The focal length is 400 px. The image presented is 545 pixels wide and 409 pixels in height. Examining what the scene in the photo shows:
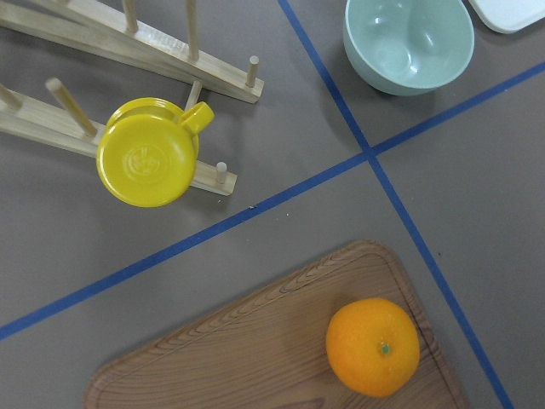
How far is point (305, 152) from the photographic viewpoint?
1.311 feet

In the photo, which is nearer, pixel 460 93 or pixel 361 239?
pixel 361 239

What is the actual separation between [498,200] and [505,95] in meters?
0.127

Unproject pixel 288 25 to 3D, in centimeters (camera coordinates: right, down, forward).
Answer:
(1.7, -19.6, 42.7)

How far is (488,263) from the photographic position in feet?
1.332

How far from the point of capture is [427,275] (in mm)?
393

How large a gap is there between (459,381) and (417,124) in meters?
0.261

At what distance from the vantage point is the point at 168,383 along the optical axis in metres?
0.324

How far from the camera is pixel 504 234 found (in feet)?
1.364

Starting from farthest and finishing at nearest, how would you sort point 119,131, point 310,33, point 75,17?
point 310,33 → point 75,17 → point 119,131

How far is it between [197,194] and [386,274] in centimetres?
19.4

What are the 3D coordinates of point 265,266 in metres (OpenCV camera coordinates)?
(-0.007, 0.056, 0.371)

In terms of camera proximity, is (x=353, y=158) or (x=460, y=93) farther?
(x=460, y=93)

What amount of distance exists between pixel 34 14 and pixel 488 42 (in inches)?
19.16

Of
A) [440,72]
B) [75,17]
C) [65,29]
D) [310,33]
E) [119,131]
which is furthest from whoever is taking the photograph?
[310,33]

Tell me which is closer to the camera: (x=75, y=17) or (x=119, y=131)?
(x=119, y=131)

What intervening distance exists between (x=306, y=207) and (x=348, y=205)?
0.141 feet

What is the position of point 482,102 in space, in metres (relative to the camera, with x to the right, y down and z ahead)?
(0.237, -0.117, 0.446)

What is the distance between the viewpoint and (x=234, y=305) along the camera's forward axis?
1.141 feet

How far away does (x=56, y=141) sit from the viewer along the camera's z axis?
1.147 feet

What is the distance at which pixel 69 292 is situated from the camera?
34.0 centimetres

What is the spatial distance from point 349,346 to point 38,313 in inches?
10.21

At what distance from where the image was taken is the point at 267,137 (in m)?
0.397
